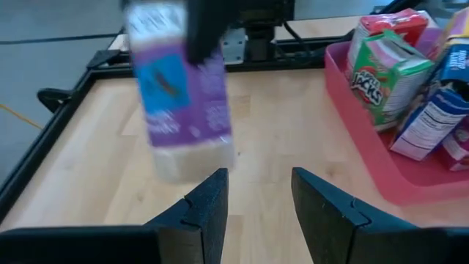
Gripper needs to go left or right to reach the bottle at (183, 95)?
Left.
